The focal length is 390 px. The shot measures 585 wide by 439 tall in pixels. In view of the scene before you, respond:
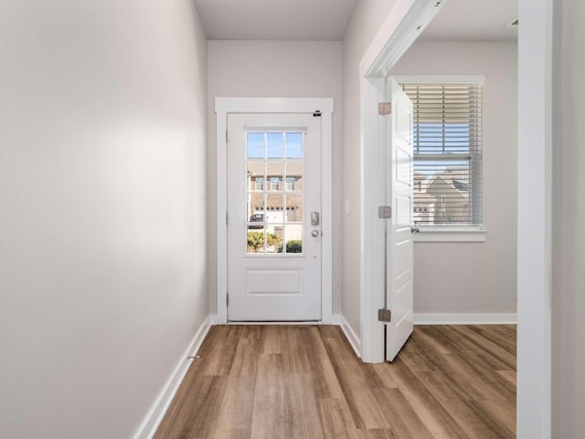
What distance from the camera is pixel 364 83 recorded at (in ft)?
8.91

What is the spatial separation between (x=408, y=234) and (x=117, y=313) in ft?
7.51

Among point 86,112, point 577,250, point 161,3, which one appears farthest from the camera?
point 161,3

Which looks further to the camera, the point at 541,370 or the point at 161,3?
the point at 161,3

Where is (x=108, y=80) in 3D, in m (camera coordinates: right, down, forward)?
(-0.67, -0.50, 1.39)

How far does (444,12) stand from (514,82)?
1036 mm

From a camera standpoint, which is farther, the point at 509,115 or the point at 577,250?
the point at 509,115

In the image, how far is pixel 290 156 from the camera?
3665mm

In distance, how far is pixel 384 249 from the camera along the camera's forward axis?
2.68 metres

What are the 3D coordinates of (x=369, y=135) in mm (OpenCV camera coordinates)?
(527, -578, 2671)

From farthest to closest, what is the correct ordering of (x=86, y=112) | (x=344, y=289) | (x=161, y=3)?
(x=344, y=289) > (x=161, y=3) > (x=86, y=112)

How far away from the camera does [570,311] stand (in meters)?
0.92

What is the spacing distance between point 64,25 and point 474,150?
138 inches

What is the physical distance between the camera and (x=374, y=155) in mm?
2666

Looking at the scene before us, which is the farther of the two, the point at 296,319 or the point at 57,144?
the point at 296,319

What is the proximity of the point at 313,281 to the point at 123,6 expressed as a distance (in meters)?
2.72

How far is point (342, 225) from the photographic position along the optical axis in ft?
11.8

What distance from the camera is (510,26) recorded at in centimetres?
337

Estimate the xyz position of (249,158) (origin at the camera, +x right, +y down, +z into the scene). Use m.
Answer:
(-0.41, -0.57, 3.65)

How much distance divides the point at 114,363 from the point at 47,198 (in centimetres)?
74

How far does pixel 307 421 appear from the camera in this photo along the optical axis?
1928 millimetres

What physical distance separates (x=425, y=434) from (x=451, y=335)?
1.68 m

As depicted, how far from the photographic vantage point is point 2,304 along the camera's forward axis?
84 cm
